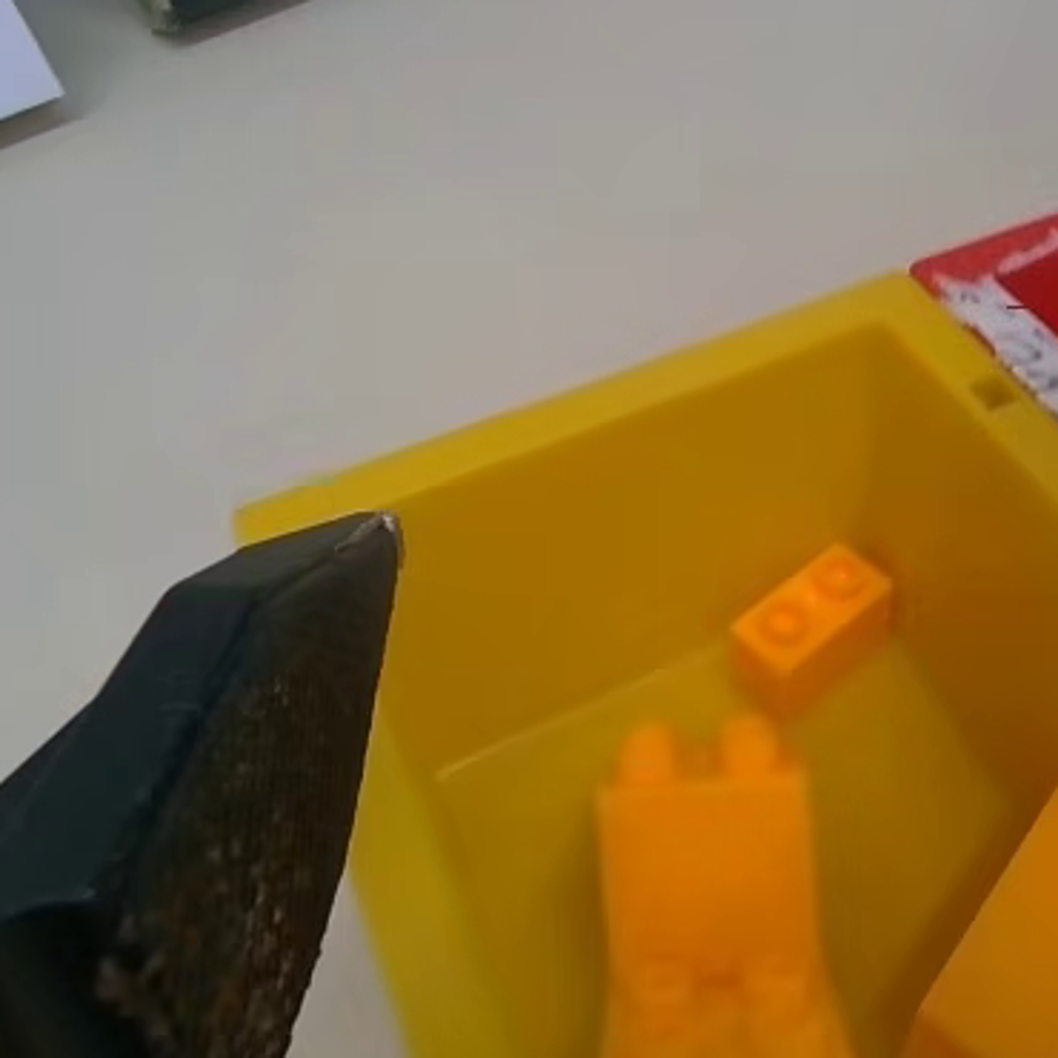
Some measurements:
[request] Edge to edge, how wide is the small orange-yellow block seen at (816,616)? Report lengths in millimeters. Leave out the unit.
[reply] 20
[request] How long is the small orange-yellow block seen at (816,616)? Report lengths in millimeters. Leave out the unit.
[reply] 33
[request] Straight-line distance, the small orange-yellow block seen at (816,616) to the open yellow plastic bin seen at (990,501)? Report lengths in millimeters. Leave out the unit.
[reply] 47
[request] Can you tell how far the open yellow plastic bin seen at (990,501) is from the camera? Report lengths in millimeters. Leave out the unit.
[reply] 175
